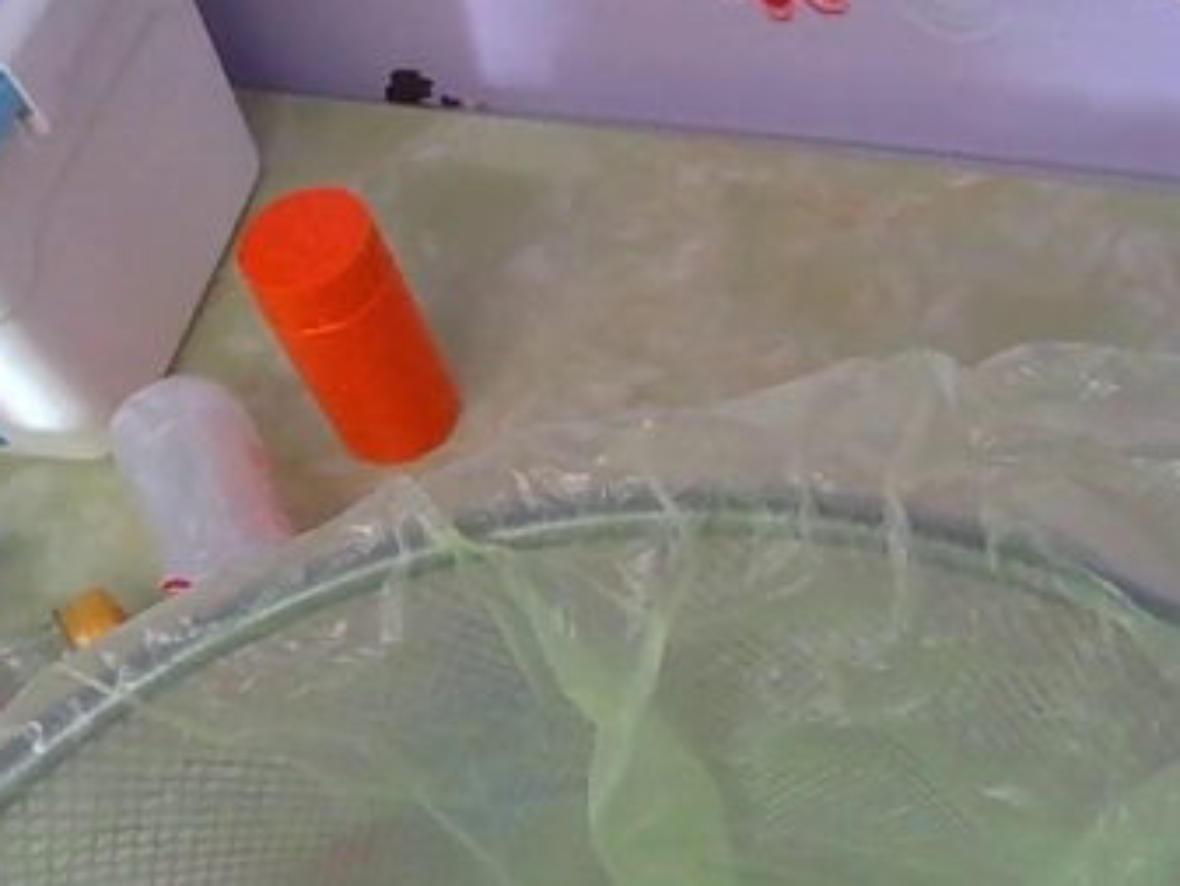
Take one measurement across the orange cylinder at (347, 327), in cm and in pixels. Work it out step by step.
True span: about 4.9 cm
Edges: (291, 356), (410, 297)
Span in the image = sqrt((410 - 291)^2 + (356 - 297)^2) = 133 px
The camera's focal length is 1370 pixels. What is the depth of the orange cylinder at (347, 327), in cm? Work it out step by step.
Depth = focal length * true span / span in the image = 1370 * 4.9 / 133 = 50.5 cm
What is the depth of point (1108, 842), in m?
0.194
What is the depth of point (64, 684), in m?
0.193
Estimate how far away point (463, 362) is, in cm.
58.5
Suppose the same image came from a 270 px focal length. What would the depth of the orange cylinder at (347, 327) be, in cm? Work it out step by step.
Depth = focal length * true span / span in the image = 270 * 4.9 / 133 = 9.9 cm
